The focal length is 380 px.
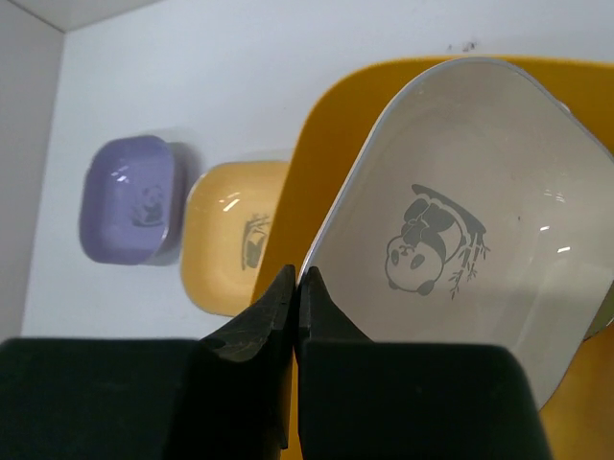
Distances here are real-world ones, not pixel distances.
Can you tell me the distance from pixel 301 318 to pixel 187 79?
1.426ft

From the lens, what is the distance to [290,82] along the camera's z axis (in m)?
0.385

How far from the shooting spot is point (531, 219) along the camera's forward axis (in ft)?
0.669

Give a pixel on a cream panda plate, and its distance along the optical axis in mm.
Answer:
(470, 240), 192 mm

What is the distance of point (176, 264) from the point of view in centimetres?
41.4

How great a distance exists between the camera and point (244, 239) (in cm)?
37.9

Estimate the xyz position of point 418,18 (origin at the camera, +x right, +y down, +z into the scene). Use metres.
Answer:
(0.093, -0.188, 0.337)

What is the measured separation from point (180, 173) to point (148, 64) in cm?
18.7

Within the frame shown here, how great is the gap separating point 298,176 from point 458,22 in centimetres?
21.4

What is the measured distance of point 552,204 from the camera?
0.202 metres

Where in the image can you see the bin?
(331, 145)

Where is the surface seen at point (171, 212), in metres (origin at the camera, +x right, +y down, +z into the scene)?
(-0.147, -0.015, 0.383)

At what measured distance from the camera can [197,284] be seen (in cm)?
36.7

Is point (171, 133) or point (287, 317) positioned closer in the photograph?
point (287, 317)

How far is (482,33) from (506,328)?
0.803 feet

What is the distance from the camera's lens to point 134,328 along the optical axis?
42.6 cm

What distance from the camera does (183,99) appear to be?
0.446 m

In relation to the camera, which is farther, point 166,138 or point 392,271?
point 166,138

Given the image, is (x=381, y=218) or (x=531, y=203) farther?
(x=531, y=203)
